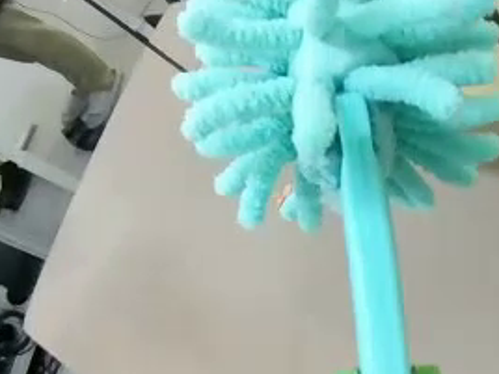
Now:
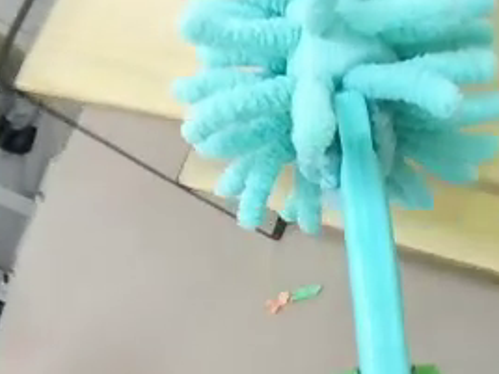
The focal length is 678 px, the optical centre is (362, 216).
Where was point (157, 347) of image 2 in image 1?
[185, 249]
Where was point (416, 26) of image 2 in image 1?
moved
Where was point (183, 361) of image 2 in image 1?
[205, 258]
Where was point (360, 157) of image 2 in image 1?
moved
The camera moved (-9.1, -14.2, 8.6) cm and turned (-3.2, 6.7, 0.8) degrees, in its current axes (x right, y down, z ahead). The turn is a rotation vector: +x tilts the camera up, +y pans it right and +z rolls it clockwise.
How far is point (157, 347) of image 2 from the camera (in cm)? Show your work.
Match in image 1: (185, 249)
Lens distortion: too large to triangulate
Depth by eye ≈ 69.8 cm
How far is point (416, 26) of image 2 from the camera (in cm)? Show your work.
Match in image 1: it moved, so can't triangulate
Depth by eye ≈ 14.5 cm
